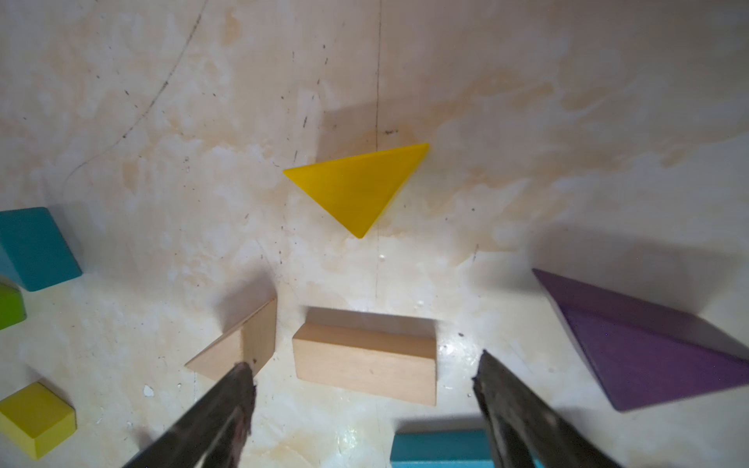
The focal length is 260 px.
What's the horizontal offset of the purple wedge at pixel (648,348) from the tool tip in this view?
Looks like 8.7 centimetres to the right.
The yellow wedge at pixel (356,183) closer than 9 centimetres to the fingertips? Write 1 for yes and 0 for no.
1
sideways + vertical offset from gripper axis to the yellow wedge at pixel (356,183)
Shift 0.5 centimetres to the left and 5.8 centimetres up.
